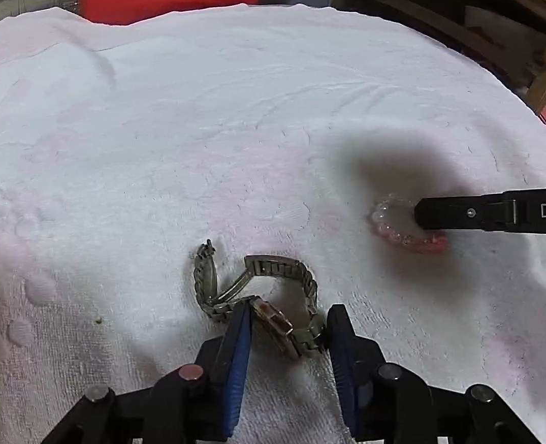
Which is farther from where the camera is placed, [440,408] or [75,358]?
[75,358]

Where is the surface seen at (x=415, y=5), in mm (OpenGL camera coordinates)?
(415, 651, -693)

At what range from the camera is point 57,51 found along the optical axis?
0.264m

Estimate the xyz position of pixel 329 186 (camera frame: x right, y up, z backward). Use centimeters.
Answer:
(3.4, 2.1, -18.3)

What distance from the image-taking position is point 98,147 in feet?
0.615

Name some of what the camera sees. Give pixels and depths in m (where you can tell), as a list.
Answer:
- white-and-pink embossed terry towel (185, 139): 0.195 m
- silver metal link band (271, 317)

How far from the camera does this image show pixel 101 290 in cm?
13.5

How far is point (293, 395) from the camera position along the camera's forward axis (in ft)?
0.374

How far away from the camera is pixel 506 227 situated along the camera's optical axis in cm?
11.4

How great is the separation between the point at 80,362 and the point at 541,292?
27.7cm

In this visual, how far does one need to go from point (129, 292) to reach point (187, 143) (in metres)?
0.102

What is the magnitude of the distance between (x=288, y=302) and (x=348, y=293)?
0.030 metres

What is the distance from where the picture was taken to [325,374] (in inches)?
4.72

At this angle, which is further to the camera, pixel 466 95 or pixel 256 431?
pixel 466 95

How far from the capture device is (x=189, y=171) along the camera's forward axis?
0.584ft

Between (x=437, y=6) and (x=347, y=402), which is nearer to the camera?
(x=347, y=402)

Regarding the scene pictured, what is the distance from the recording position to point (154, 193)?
168mm

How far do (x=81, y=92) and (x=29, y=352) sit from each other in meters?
0.234
